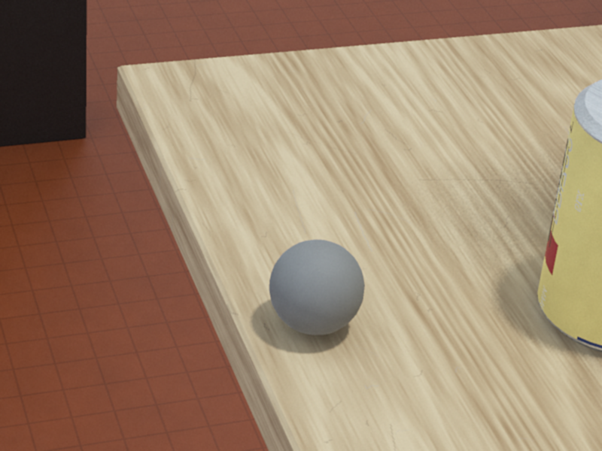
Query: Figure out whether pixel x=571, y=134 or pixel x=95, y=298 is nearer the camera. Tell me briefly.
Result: Pixel x=571, y=134, by the look of it.
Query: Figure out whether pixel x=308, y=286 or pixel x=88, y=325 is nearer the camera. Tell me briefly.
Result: Pixel x=308, y=286, by the look of it.
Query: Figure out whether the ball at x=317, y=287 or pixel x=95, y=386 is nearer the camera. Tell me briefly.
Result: The ball at x=317, y=287, by the look of it.
